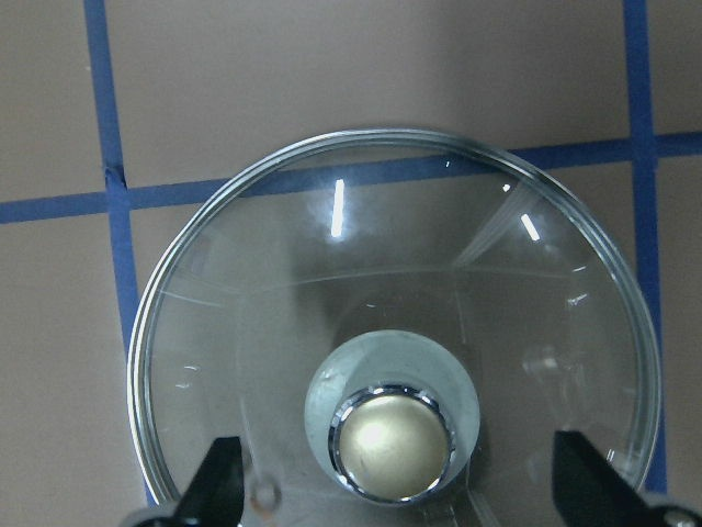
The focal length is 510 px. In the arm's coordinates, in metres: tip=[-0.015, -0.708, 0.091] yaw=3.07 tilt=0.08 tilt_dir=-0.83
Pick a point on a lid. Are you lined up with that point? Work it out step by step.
Lid: pixel (391, 306)
Going straight down, the gripper lands at: (392, 423)
Error right in the image ≈ 0.002 m
Error up in the image ≈ 0.033 m
Image right, in the arm's axes = (cos(yaw), sin(yaw)) = (cos(3.07), sin(3.07)) = (-0.997, 0.072)
Image up, in the arm's axes = (-sin(yaw), cos(yaw)) = (-0.072, -0.997)
Move = error right · image right + error up · image up = 0.002 · (-0.997, 0.072) + 0.033 · (-0.072, -0.997) = (-0.004, -0.033) m
Target = tip + move = (-0.015, -0.708) + (-0.004, -0.033) = (-0.019, -0.741) m
Distance to move = √((-0.004)² + (-0.033)²) = 0.033 m
Lined up (within 0.02 m)? 0.033 ≥ 0.02, so no
